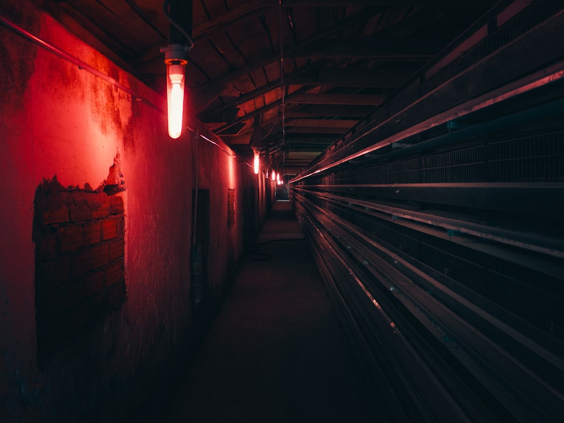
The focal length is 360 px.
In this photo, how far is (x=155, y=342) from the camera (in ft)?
8.66

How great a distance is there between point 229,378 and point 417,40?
3.80 m

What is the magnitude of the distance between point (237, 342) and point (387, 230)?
6.99ft

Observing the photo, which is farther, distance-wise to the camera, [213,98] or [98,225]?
[213,98]

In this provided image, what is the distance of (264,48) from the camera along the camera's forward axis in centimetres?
360

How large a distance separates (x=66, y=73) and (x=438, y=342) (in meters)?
2.29

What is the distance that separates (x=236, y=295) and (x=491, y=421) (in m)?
4.54

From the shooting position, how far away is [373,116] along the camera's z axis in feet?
11.3

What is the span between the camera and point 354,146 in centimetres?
368

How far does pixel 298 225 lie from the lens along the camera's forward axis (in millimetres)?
14555

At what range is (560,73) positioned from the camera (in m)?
0.96

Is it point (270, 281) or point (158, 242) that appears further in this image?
point (270, 281)

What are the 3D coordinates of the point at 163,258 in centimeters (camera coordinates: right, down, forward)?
(-92, 36, 280)

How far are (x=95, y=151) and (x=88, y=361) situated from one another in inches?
40.8

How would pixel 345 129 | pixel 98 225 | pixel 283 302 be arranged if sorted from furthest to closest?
pixel 345 129
pixel 283 302
pixel 98 225

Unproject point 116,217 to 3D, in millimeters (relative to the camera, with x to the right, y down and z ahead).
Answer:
(-934, 37, 2031)

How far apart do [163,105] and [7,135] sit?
5.64ft

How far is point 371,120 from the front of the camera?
3.50m

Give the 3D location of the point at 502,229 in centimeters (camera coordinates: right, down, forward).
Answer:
(80, 7, 130)

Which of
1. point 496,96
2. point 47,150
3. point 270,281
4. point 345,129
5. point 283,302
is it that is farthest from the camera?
point 345,129

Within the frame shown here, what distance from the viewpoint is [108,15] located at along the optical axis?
7.24 ft

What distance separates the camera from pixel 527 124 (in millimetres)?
1323

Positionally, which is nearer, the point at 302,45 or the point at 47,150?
the point at 47,150
